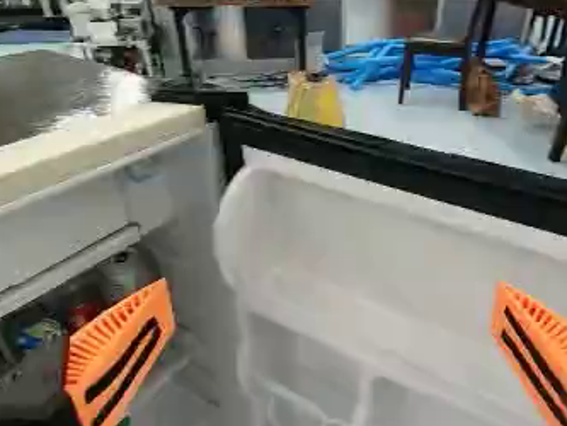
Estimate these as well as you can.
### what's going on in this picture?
a gripper with two orange fingers is at an open mini fridge, with chairs, a yellow bag and a pile of blue tubes on the floor behind it.

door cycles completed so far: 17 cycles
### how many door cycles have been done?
17 cycles

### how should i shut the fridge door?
push it gently until it seals

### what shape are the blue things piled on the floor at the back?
long and tube-like

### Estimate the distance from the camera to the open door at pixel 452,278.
32.2 centimetres

